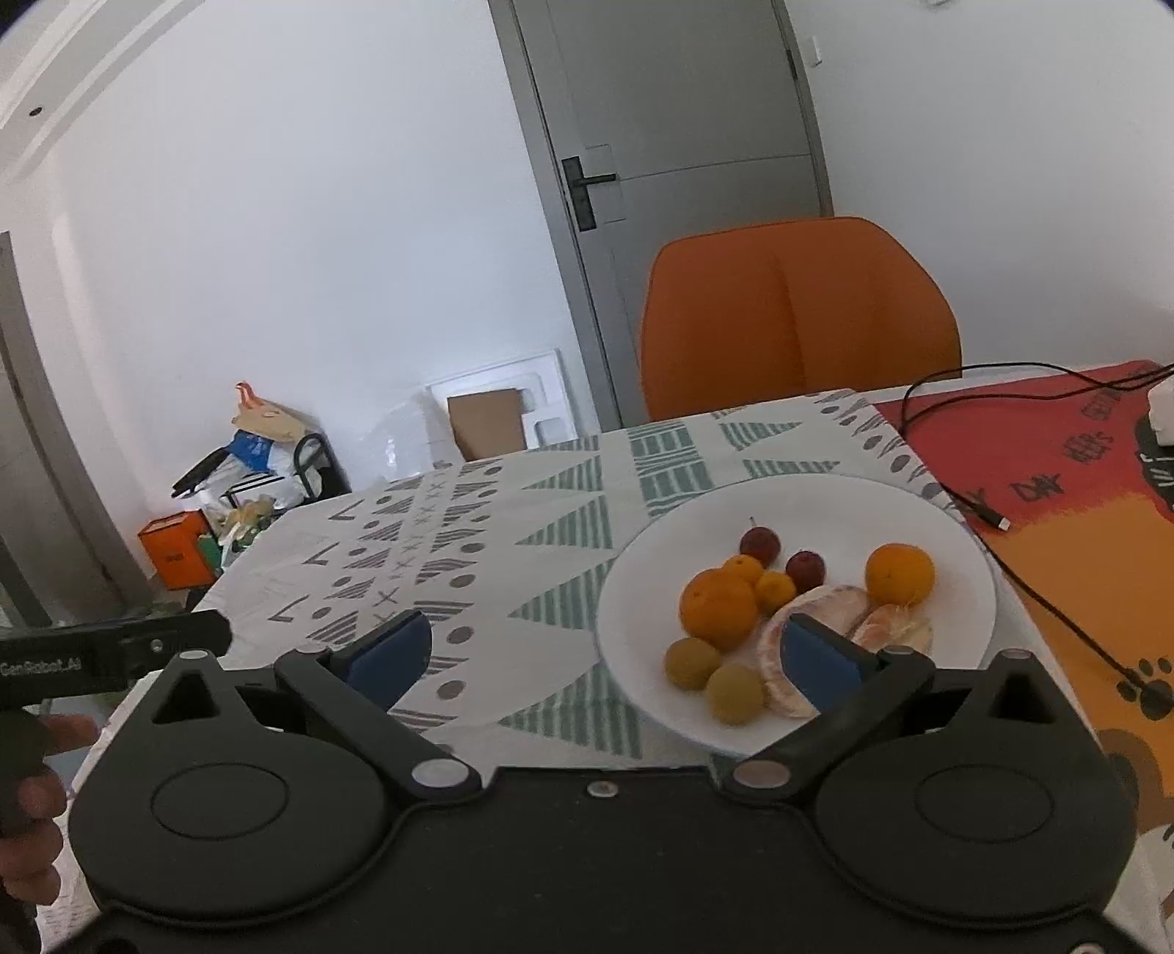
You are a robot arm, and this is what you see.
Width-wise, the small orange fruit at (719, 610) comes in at 40 mm.
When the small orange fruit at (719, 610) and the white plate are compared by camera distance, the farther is the white plate.
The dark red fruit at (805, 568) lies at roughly 286 mm from the camera.
